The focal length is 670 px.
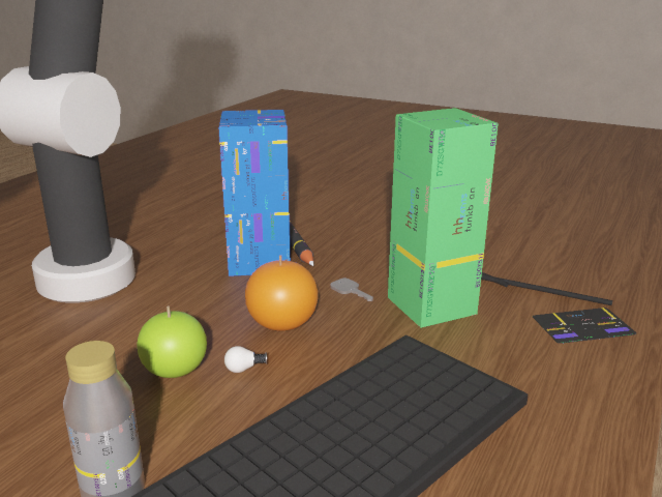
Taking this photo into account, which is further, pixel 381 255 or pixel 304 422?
pixel 381 255

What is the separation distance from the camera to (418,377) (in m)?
0.570

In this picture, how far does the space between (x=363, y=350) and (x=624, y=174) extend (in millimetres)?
708

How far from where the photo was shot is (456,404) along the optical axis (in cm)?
53.7

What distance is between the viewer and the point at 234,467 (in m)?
0.470

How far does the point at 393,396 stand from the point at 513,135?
0.940 m

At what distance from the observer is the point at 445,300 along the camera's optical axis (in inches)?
26.54

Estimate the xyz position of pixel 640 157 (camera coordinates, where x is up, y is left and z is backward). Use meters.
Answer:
(0.163, -0.558, -1.215)

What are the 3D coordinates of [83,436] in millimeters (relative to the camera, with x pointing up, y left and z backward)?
(-121, 160, -426)

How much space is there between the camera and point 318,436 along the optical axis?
1.641 feet

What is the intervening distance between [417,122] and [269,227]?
0.225m

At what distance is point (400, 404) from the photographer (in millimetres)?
536

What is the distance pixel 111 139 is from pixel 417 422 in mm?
427

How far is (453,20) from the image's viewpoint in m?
2.763

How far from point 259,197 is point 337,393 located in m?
0.275

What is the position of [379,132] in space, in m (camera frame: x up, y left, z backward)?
(0.240, -0.099, -1.380)

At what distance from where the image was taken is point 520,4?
8.563 feet

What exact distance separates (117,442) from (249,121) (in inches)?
15.64

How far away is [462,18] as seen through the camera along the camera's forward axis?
8.993 feet
